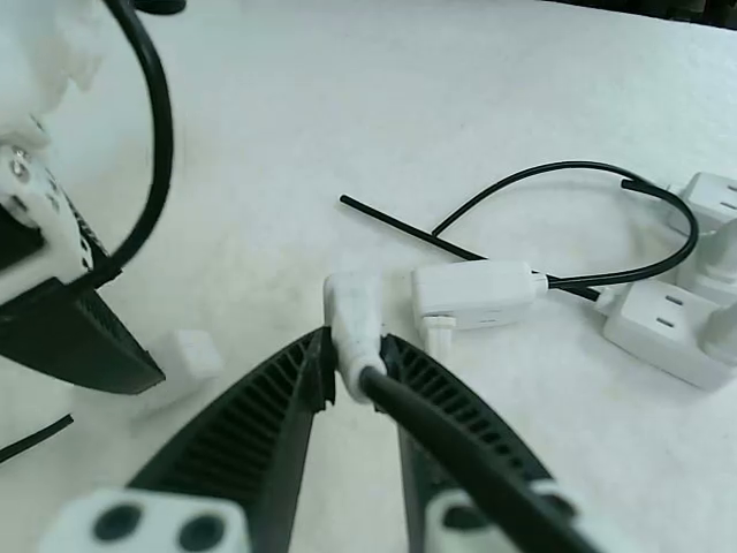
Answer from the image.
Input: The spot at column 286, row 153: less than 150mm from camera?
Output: no
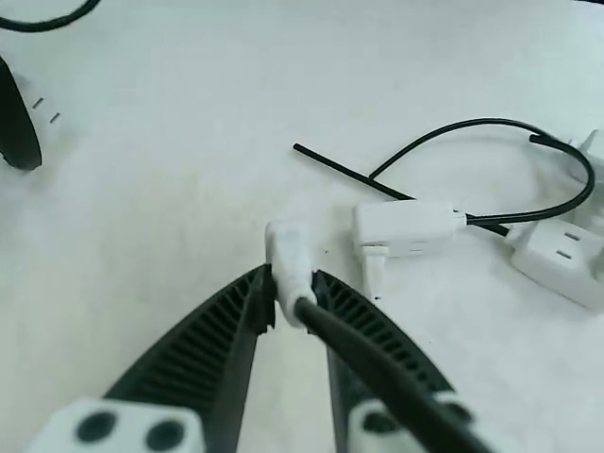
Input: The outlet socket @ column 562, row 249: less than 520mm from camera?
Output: yes
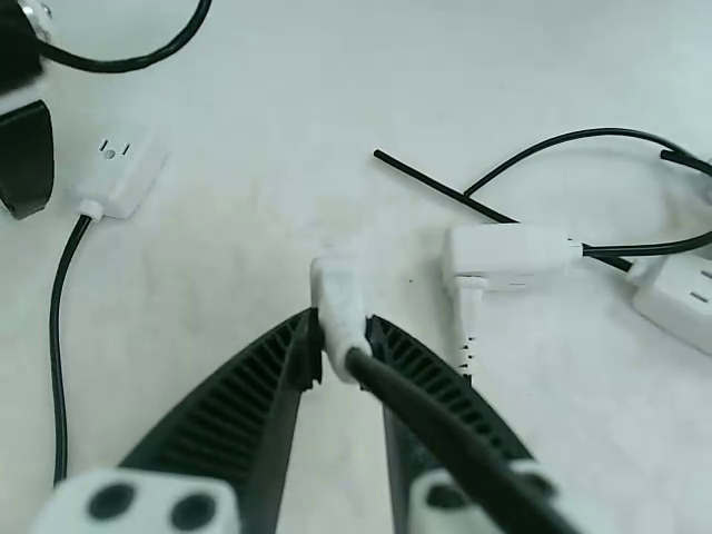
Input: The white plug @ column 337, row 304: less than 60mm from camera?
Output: no
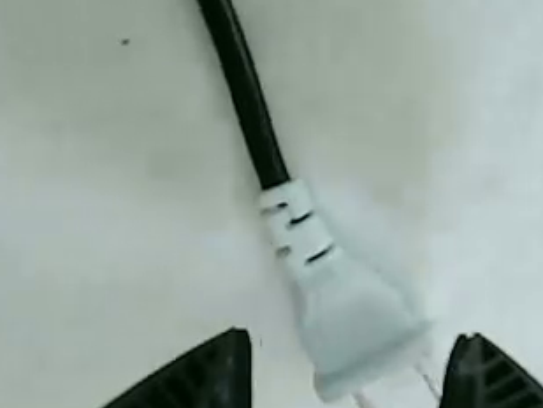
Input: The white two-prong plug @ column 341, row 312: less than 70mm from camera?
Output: no
